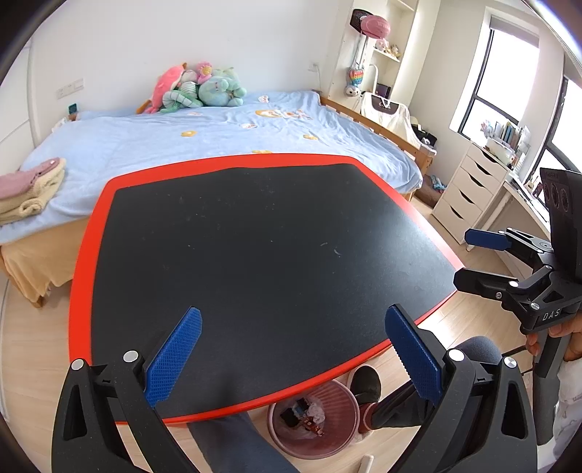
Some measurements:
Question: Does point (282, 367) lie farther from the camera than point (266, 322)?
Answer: No.

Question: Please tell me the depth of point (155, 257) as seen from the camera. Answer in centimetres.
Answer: 28.3

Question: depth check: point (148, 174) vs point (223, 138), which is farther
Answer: point (223, 138)

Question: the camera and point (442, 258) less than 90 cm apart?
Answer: Yes.

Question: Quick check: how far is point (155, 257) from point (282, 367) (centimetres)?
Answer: 23.1

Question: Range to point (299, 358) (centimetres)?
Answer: 23.1

